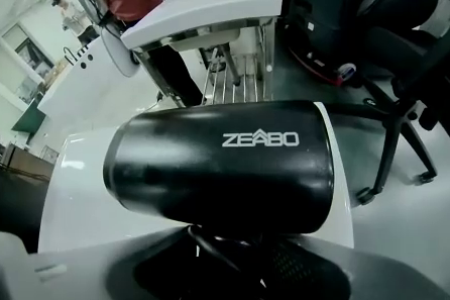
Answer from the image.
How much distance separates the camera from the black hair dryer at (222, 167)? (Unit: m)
0.071 metres
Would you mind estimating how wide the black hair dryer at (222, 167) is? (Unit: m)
0.067 metres
